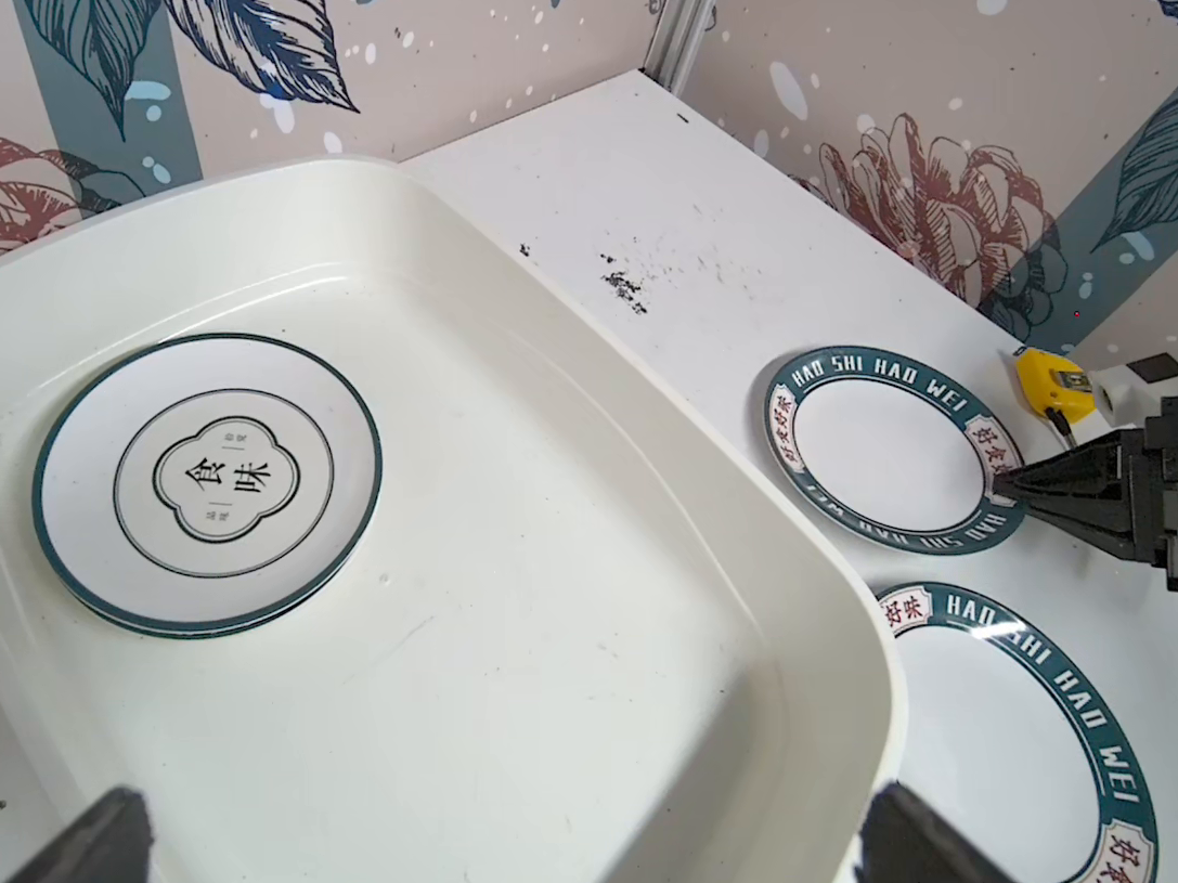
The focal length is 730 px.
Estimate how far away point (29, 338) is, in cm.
40.2
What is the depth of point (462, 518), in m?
0.44
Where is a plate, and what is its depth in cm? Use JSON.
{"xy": [215, 458], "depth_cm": 41.7}
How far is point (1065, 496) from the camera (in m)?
0.47
